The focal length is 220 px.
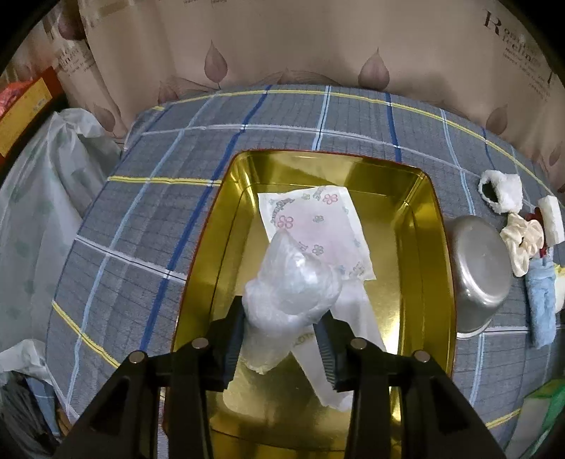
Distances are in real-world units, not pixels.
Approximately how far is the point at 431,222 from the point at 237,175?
16.9cm

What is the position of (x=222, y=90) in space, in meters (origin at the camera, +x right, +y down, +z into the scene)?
(-0.110, -0.301, 0.337)

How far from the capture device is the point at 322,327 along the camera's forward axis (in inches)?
3.67

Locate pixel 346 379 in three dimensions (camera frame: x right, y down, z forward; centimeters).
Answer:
(2.4, 4.8, 6.3)

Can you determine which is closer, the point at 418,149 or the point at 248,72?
the point at 418,149

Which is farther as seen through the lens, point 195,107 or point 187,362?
point 195,107

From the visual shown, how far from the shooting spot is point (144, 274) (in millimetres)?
185

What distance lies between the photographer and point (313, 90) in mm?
294

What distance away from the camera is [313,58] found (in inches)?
10.00

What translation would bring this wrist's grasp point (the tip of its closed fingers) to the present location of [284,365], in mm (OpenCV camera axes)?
(4, 55, 11)

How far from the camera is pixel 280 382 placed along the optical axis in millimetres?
136

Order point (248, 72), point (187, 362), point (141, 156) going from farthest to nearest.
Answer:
point (248, 72) → point (141, 156) → point (187, 362)

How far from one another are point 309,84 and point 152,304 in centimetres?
39.7

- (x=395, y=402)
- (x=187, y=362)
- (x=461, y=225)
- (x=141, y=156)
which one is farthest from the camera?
(x=141, y=156)

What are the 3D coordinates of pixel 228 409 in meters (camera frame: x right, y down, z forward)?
(-0.038, 0.127, 0.128)

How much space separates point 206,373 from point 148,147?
354mm

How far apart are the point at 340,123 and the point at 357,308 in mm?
247

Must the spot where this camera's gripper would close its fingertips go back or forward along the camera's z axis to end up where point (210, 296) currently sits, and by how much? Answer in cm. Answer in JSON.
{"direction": "forward", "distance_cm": 2.6}

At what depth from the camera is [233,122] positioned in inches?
10.86

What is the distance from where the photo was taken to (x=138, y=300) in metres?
0.173

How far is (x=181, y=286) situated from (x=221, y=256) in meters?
0.049

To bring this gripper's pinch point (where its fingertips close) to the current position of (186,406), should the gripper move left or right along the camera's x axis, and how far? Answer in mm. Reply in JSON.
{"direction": "left", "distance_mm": 26}

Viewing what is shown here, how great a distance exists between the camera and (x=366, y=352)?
6.8 cm

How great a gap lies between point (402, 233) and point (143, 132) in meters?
0.442

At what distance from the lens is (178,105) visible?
34.1cm

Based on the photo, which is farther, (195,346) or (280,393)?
(280,393)

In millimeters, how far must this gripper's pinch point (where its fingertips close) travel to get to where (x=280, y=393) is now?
75
